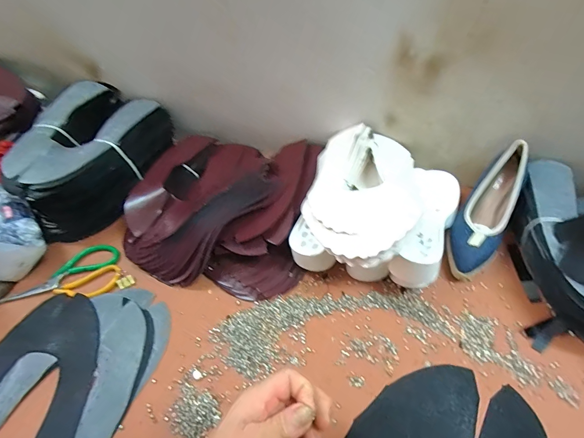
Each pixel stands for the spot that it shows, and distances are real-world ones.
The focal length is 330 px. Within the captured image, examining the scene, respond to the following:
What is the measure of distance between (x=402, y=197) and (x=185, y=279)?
0.368 meters

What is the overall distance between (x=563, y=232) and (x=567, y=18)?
29.6cm

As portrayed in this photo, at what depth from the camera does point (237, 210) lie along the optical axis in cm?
56.0

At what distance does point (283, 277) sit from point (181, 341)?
18.9 cm

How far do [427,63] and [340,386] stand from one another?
1.638ft

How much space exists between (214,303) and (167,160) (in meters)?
0.290

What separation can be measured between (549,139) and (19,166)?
2.911 feet

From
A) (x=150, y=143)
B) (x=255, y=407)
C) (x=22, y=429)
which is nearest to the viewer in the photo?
(x=255, y=407)

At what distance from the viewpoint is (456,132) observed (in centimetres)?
59.3

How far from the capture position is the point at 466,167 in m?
0.623

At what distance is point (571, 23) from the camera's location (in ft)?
1.494

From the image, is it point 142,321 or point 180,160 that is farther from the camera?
point 180,160

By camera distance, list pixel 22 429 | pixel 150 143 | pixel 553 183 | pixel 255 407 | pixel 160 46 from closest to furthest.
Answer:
pixel 255 407 → pixel 22 429 → pixel 553 183 → pixel 150 143 → pixel 160 46

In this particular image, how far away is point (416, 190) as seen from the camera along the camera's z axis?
0.601 metres

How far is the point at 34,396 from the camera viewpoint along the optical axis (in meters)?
0.477

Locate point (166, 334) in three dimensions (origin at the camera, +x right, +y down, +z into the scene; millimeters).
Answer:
(-198, 181, 526)

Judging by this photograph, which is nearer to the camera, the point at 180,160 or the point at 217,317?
the point at 217,317

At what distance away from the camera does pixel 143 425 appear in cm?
45.2

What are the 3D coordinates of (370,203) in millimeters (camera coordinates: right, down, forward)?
(118, -23, 504)

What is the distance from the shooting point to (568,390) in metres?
0.451

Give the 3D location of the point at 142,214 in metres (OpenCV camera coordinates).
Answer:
(-0.266, -0.007, 0.595)

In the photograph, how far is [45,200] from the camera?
55.7 centimetres

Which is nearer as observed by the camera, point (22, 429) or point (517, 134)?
point (22, 429)
